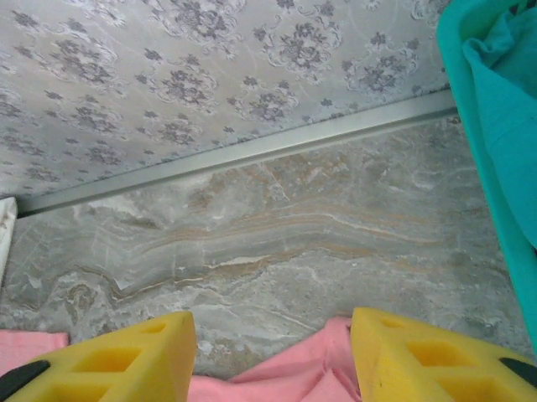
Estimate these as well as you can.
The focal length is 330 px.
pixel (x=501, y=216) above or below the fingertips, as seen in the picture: Above.
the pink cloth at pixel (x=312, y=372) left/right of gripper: Right.
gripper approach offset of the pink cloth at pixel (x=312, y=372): 12.6 cm.
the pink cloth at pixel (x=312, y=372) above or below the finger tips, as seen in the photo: Below.
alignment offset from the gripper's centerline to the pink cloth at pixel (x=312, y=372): Right 3.7 cm and down 18.8 cm.
